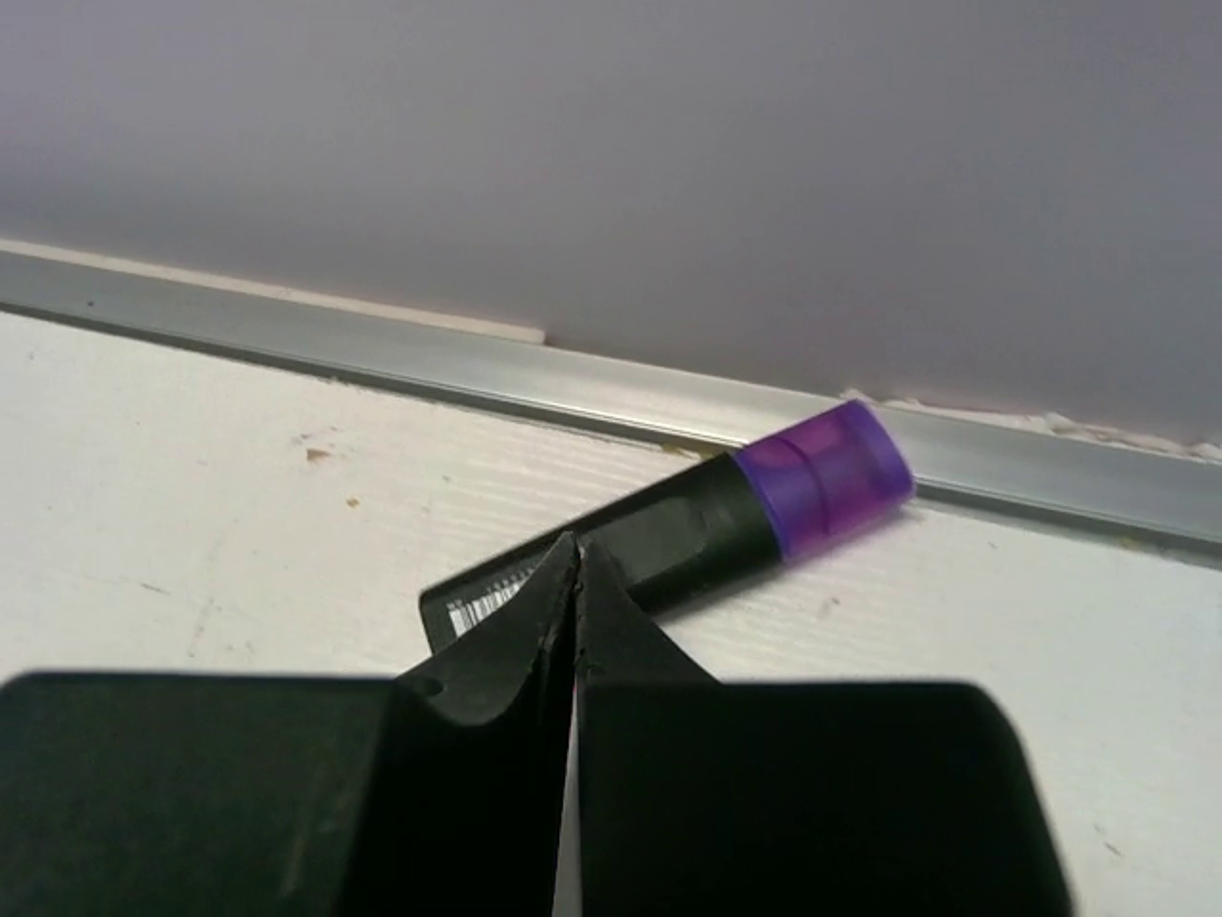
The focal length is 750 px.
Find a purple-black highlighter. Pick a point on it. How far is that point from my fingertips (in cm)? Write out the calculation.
Where the fingertips would meet: at (579, 553), depth: about 14.9 cm
Purple-black highlighter: at (757, 507), depth: about 15.3 cm
Ahead = object depth - fingertip depth = 15.3 - 14.9 = 0.4 cm
Right of the fingertips: about 3.6 cm
Down from the fingertips: about -0.9 cm
Distance = sqrt(ahead^2 + right^2 + down^2) = sqrt(0.4^2 + 3.6^2 + (-0.9)^2) = 3.7 cm
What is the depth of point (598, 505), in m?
0.176
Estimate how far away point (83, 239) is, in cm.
25.9
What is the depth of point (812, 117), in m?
0.144
